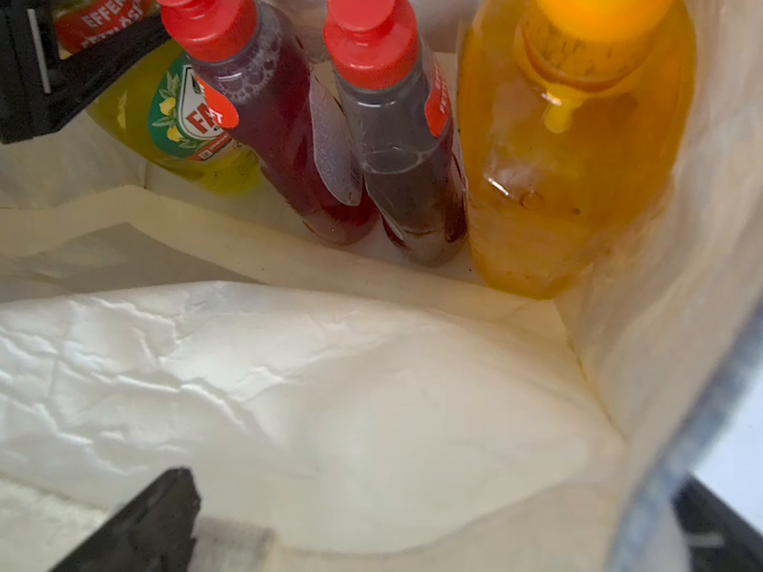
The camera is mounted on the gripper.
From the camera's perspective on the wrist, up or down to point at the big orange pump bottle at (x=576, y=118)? up
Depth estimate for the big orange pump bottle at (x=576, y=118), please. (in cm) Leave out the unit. 14.0
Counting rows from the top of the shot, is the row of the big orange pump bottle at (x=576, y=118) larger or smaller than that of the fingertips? smaller
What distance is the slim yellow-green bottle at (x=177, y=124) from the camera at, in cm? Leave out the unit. 23.7
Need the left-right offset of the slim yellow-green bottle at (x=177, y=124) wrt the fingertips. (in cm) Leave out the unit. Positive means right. -12.4
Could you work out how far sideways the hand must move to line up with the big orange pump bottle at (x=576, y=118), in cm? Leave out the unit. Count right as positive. +4.4
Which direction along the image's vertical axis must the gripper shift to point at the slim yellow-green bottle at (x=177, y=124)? up
